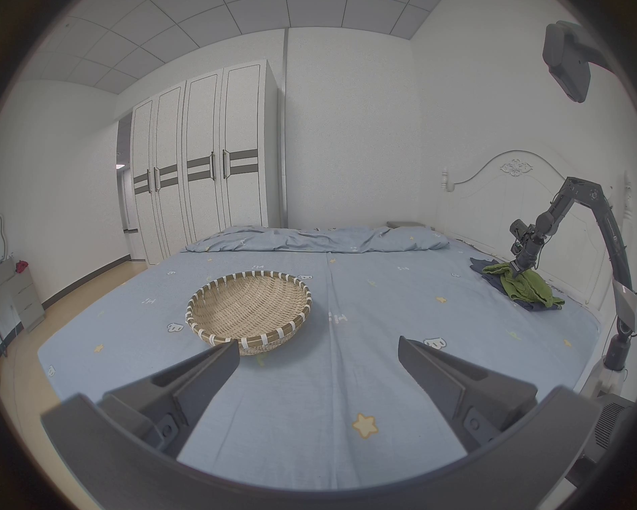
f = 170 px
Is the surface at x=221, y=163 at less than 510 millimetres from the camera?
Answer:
No.
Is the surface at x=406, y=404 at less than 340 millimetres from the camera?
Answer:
Yes.
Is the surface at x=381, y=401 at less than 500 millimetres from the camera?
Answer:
Yes.
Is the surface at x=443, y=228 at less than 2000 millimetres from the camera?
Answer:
Yes.
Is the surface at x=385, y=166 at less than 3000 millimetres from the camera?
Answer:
Yes.
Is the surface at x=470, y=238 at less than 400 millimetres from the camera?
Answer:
No.
